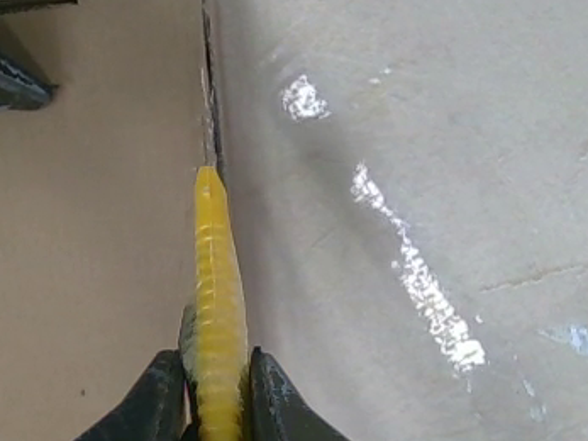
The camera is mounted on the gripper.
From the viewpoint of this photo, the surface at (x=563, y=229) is 25.0 cm away.
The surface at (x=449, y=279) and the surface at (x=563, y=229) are 4.3 cm apart.
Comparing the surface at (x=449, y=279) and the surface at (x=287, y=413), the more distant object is the surface at (x=449, y=279).
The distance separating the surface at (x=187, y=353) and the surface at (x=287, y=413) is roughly 3.5 cm.
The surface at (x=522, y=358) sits 25.5 cm from the camera.
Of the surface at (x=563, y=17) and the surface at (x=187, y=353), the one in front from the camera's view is the surface at (x=187, y=353).
